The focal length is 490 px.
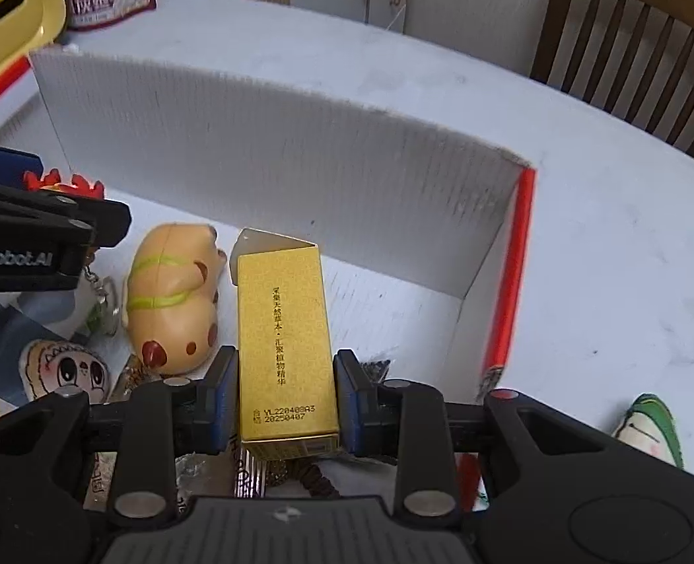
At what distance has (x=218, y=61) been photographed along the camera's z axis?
386 millimetres

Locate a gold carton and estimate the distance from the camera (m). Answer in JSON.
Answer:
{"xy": [284, 329], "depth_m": 0.142}

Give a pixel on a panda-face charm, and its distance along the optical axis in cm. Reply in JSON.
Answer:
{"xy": [63, 368], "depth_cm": 19.4}

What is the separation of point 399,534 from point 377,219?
0.202m

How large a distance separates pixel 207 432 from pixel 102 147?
24.2cm

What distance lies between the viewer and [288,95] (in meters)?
0.204

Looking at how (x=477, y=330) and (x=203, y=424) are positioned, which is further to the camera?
(x=477, y=330)

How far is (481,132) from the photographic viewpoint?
14.13 inches

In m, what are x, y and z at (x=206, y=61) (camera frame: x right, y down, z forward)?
(-0.119, -0.191, 0.385)

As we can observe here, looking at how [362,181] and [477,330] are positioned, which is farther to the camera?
[362,181]

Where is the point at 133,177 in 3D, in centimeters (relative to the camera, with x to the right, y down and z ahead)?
(-13.3, -6.5, 28.4)

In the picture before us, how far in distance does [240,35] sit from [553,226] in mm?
319

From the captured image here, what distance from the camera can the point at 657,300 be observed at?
0.949 ft

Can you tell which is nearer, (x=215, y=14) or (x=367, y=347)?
(x=367, y=347)

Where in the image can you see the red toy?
(56, 184)

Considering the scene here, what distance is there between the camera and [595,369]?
0.262 m

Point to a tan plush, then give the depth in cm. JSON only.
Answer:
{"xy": [171, 302], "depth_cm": 21.5}

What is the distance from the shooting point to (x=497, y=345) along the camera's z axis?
5.84 inches

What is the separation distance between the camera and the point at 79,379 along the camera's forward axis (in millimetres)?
199

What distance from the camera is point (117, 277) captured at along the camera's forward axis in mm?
266

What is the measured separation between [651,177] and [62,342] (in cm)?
43.2
